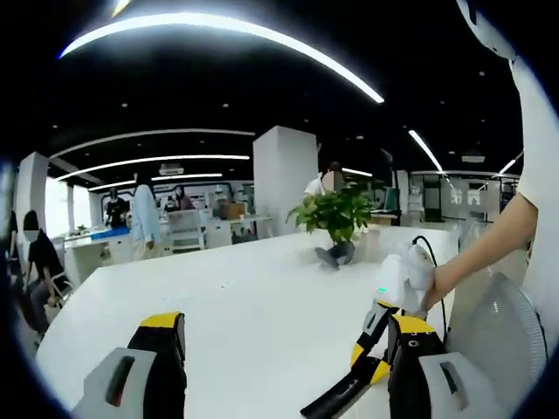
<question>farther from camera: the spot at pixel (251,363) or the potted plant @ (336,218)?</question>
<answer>the potted plant @ (336,218)</answer>
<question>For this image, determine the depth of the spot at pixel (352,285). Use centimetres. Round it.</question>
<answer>53 centimetres</answer>
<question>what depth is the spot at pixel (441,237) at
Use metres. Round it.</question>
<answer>0.94 metres</answer>
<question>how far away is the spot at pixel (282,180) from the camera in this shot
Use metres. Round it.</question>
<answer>3.16 metres</answer>
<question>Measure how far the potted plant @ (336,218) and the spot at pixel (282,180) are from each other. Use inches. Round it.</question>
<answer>101 inches</answer>
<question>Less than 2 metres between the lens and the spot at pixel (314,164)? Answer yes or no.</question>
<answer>no</answer>
